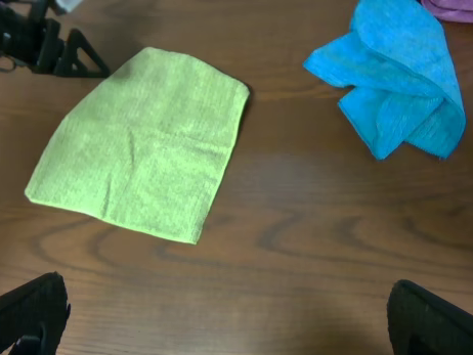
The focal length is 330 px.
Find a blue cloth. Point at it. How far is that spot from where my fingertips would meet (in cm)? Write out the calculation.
Where the fingertips would meet: at (224, 304), depth ≈ 9.5 cm
Blue cloth: at (388, 59), depth ≈ 45.7 cm
Ahead = object depth − fingertip depth = 45.7 − 9.5 = 36.2 cm
Right of the fingertips ≈ 22.6 cm
Down from the fingertips ≈ -20.5 cm
Straight-line distance = √(ahead² + right² + down²) = √(36.2² + 22.6² + (-20.5)²) = 47.3 cm
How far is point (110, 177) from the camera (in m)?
0.485
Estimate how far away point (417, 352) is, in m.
0.083
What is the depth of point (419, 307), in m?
0.082
